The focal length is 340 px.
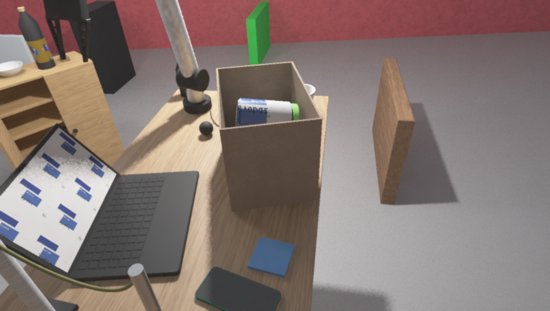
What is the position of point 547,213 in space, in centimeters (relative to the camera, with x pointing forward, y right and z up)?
(185.5, 146.6, -31.3)

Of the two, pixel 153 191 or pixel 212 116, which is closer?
pixel 153 191

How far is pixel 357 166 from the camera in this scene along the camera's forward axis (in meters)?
2.225

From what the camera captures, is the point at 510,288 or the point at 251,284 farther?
the point at 510,288

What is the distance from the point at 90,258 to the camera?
2.206 ft

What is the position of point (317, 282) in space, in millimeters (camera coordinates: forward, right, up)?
(1565, 193, -579)

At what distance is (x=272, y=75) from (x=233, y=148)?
0.320 metres

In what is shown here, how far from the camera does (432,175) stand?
2130mm

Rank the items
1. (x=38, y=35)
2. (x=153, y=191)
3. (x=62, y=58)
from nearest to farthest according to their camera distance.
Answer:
(x=62, y=58) → (x=153, y=191) → (x=38, y=35)

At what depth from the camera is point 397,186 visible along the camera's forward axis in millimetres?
1856

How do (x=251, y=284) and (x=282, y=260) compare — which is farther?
(x=282, y=260)

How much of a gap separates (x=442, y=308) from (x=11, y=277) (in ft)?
4.989

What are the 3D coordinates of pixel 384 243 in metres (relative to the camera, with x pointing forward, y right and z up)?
(1.731, 0.549, -0.442)

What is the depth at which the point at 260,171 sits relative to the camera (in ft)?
2.372

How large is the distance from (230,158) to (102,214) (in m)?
0.330

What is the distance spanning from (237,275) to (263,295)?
64 millimetres

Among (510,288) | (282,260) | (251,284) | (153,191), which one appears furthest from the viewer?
(510,288)

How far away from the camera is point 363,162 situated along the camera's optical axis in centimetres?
226.1

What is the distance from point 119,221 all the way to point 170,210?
0.361 feet

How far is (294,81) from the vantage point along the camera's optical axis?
0.888 meters

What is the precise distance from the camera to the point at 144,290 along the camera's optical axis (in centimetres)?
43.2

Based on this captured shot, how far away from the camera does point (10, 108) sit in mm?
1823
